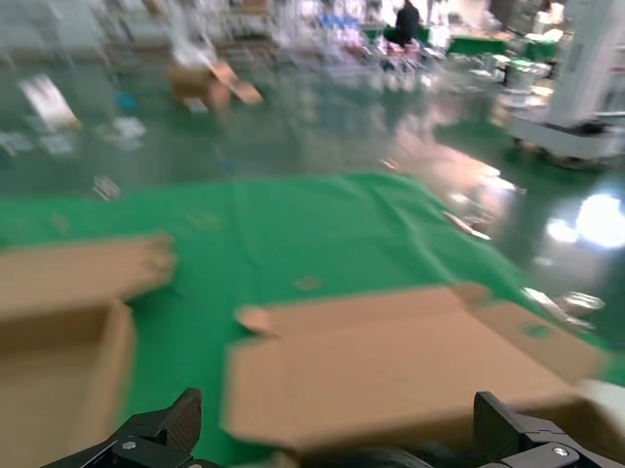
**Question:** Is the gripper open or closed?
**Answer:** The gripper is open, with its two fingers wide apart.

**Question:** Let me know how far beyond the surface at [53, 290] the floor located at [459, 146] sits along the viewing direction. Answer in a sentence.
**Answer:** The floor located at [459, 146] is farther from the camera than the surface at [53, 290] by 2848 millimeters.

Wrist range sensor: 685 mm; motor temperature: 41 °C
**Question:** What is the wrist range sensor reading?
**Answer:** 685 mm

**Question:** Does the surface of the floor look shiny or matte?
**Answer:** The floor looks shiny, with bright reflections on it.

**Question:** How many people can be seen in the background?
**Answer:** One person in dark clothing can be seen.

